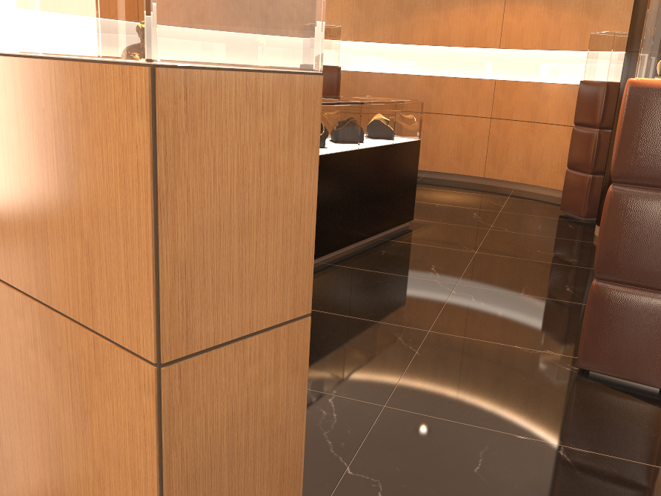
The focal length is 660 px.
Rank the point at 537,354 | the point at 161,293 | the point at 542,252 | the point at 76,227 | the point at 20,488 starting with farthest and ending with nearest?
the point at 542,252 → the point at 537,354 → the point at 20,488 → the point at 76,227 → the point at 161,293

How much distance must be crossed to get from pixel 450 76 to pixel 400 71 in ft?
2.32

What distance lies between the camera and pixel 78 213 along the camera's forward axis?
4.13 feet

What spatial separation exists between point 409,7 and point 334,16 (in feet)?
3.43

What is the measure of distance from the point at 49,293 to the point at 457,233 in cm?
529

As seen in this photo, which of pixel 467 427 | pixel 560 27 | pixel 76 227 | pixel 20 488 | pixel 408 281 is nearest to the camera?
pixel 76 227

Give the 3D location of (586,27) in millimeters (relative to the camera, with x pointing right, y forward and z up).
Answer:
(3142, 8093, 2708)

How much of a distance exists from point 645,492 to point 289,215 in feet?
6.41

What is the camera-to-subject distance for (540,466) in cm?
257

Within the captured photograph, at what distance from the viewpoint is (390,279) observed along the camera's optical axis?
4834mm

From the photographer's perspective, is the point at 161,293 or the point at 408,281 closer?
the point at 161,293

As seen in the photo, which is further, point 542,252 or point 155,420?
point 542,252

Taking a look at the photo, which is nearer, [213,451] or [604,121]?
[213,451]

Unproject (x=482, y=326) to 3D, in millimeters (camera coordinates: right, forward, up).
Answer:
(933, 4010, -481)

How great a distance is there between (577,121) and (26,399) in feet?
22.8

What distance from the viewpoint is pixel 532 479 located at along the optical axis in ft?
8.17

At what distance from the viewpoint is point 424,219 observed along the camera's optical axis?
271 inches

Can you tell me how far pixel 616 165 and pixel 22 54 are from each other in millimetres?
2677

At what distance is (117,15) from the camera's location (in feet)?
3.53

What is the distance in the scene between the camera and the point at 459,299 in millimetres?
4467

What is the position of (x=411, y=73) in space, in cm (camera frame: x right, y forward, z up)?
(116, 940, 249)

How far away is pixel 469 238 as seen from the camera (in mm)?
6206

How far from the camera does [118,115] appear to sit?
1.11 metres
